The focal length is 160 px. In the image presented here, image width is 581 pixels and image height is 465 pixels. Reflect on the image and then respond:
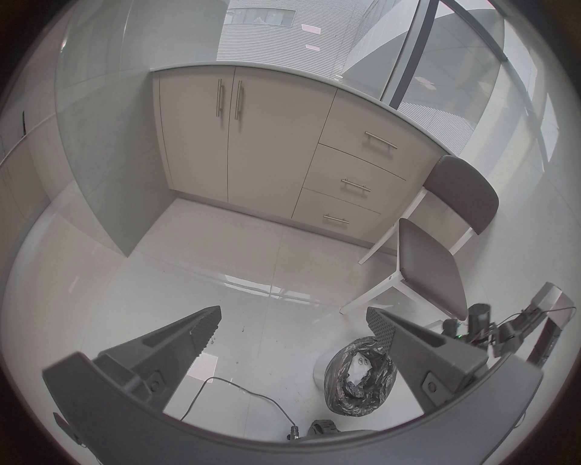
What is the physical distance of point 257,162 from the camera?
0.654m

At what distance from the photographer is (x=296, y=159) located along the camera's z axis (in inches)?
24.67

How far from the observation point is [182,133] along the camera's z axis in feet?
1.824

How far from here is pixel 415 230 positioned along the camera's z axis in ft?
1.855

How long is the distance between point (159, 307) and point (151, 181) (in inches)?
24.89

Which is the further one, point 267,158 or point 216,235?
point 216,235

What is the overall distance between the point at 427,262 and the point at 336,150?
0.547 meters

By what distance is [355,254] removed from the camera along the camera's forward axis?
0.995 m

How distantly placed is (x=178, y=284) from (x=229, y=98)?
2.653 feet

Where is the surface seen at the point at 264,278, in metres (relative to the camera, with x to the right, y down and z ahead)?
(-0.132, 0.219, 0.738)

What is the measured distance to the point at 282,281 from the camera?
749 millimetres

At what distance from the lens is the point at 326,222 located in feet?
2.872

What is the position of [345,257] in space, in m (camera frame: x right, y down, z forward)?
(0.344, 0.155, 0.954)

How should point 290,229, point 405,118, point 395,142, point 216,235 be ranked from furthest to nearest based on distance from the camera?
point 290,229 > point 216,235 > point 395,142 > point 405,118

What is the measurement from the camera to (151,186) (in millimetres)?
646

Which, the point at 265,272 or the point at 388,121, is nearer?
the point at 388,121

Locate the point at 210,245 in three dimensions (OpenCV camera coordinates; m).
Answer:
(-0.429, 0.067, 0.770)

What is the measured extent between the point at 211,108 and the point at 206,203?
23.82 inches

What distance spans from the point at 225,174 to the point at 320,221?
56.1 cm

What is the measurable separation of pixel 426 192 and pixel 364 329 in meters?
0.712

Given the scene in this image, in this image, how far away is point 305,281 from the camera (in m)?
0.780

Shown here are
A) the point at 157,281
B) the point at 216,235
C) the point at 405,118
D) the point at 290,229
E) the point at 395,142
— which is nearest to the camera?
the point at 405,118

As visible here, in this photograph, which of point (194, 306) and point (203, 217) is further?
point (203, 217)
